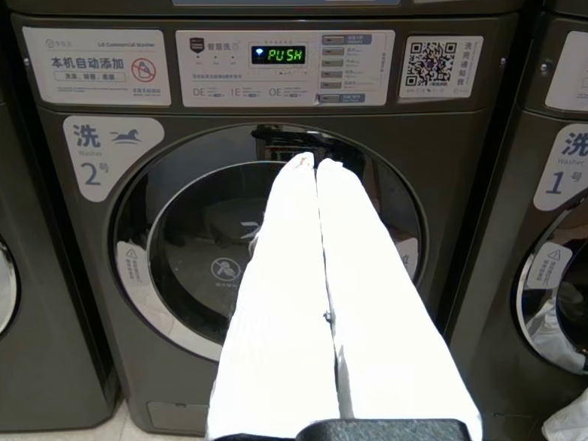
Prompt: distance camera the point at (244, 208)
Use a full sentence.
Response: The camera sees the point at (244, 208) at a depth of 82.0 cm.

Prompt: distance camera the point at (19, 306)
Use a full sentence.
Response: The camera sees the point at (19, 306) at a depth of 94.8 cm.

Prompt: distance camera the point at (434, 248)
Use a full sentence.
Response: The camera sees the point at (434, 248) at a depth of 88.7 cm.

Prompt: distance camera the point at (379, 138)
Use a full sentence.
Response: The camera sees the point at (379, 138) at a depth of 73.8 cm.

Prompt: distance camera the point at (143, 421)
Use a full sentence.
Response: The camera sees the point at (143, 421) at a depth of 119.1 cm.

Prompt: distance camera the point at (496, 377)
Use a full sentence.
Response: The camera sees the point at (496, 377) at a depth of 106.9 cm.

